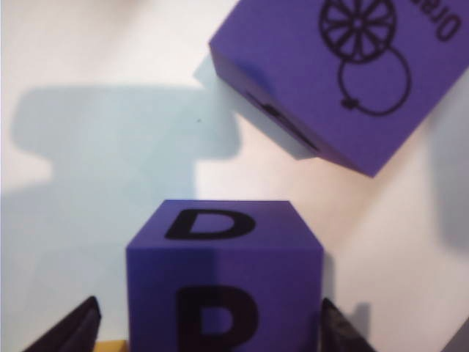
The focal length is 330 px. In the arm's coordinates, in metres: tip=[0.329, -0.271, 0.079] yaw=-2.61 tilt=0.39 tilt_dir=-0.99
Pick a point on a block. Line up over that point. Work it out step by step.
Block: at (223, 274)
Spot straight below the gripper: (208, 310)
Offset right in the picture ≈ 0.005 m
Offset up in the picture ≈ 0.014 m
Picture right, in the arm's axes = (cos(yaw), sin(yaw)) = (cos(-2.61), sin(-2.61)) = (-0.862, -0.507)
Picture up, in the arm's axes = (-sin(yaw), cos(yaw)) = (0.507, -0.862)
Move = offset right × picture right + offset up × picture up = 0.005 × (-0.862, -0.507) + 0.014 × (0.507, -0.862) = (0.003, -0.015) m
Goal = tip + move = (0.329, -0.271) + (0.003, -0.015) = (0.332, -0.286) m
Distance to move = √(0.003² + (-0.015)²) = 0.015 m
Lined up before the move (within 0.02 m)? 0.015 < 0.02, so yes
